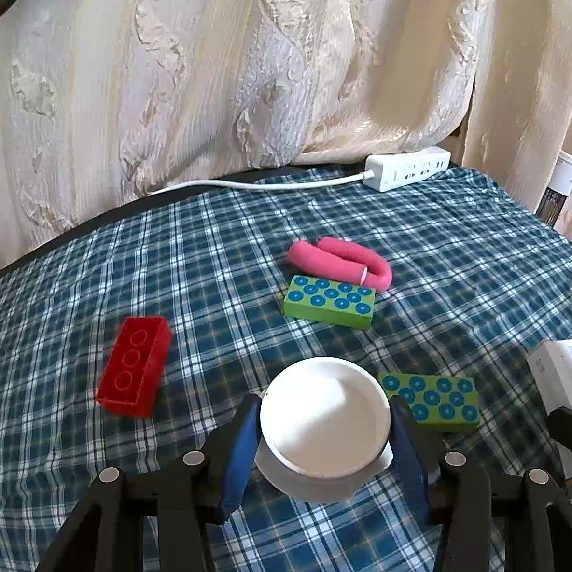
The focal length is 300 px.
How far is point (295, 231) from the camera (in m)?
0.28
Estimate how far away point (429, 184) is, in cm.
39.4
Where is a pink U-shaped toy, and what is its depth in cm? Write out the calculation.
Location: (339, 260)
Edges: (289, 248), (391, 273)
Apparent size = √((391 − 289)² + (273 − 248)²) = 105 px
Physical size ≈ 8.0 cm
Distance from the camera = focal length × physical size / apparent size = 300 × 8.0 / 105 = 22.9 cm
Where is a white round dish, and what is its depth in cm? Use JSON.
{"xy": [323, 411], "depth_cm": 11.1}
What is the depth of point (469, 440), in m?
0.15
